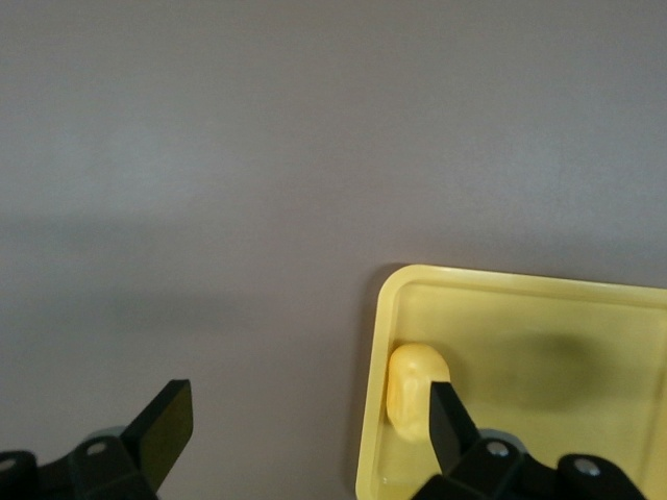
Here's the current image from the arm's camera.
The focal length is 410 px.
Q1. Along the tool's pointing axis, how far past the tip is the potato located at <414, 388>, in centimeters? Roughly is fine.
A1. Approx. 19 centimeters.

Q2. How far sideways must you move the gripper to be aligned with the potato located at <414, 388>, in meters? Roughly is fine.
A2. It comes to 0.08 meters right.

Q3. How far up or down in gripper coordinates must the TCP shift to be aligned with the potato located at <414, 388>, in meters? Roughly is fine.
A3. You'd move 0.08 meters down.

